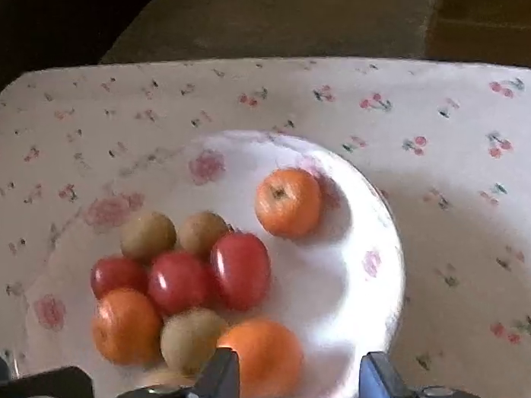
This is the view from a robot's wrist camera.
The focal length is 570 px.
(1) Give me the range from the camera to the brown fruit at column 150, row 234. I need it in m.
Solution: 0.28 meters
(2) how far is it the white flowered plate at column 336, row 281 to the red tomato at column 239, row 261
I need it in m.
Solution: 0.05 meters
